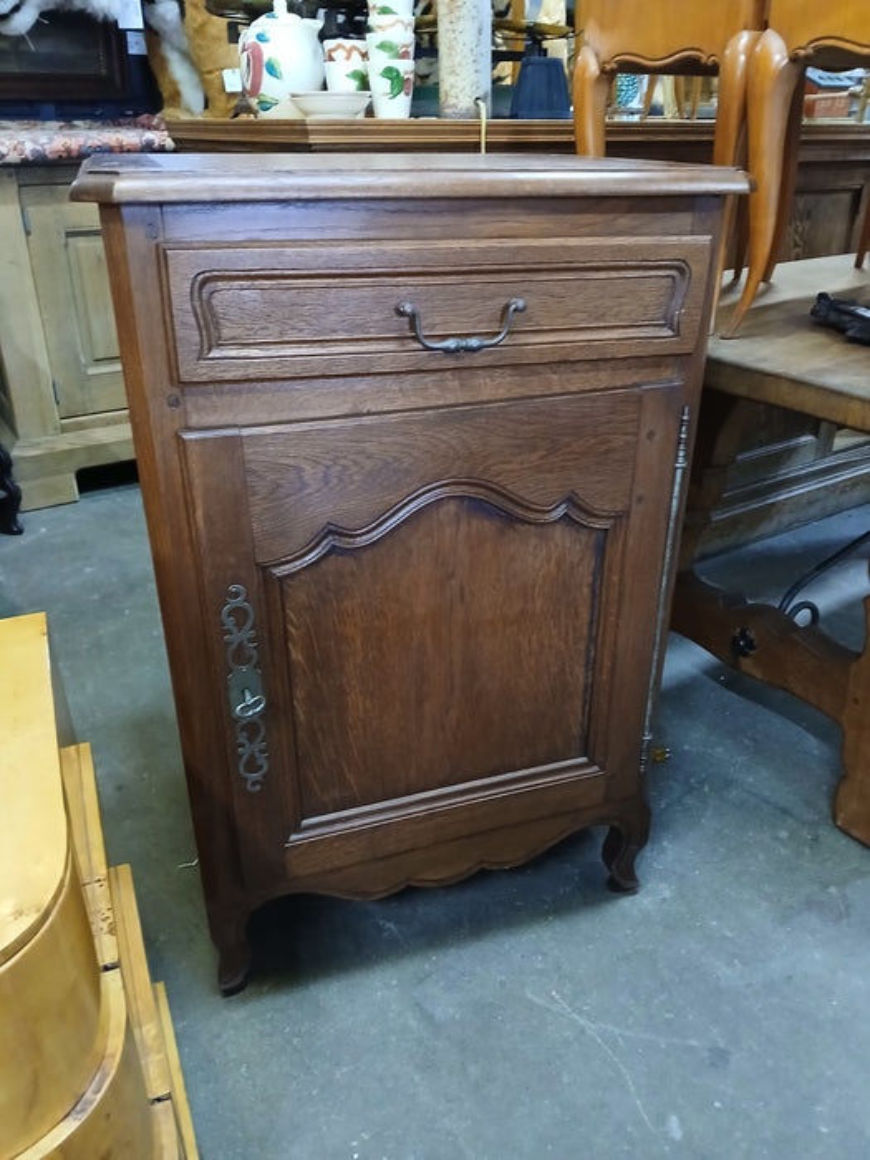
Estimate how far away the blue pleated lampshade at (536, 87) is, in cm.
163.2
